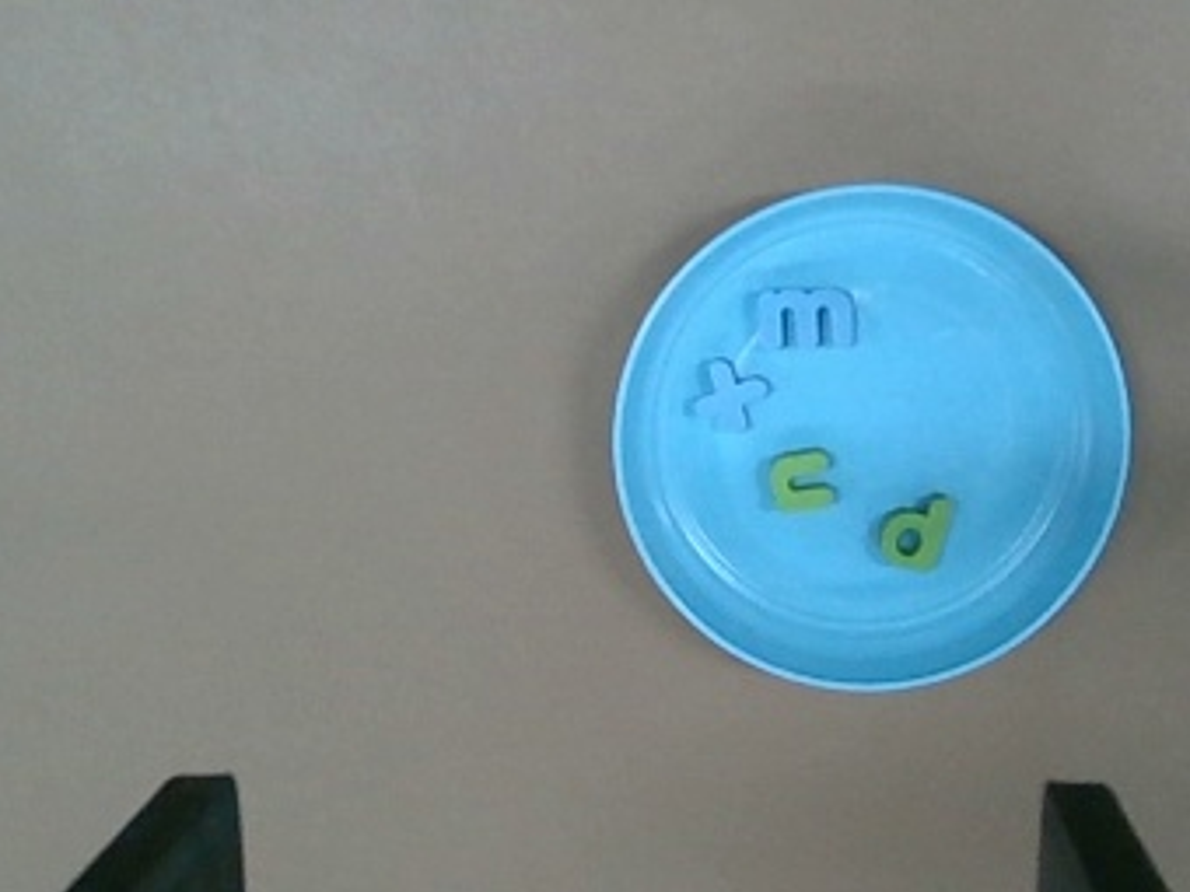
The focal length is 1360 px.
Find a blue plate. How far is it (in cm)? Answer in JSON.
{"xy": [873, 435], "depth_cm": 54.3}
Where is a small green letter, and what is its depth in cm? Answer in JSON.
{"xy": [789, 473], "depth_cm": 53.8}
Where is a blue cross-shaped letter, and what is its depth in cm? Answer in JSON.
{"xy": [733, 393], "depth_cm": 53.8}
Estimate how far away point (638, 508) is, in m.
0.530
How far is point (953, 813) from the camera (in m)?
0.573
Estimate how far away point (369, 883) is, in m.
0.576
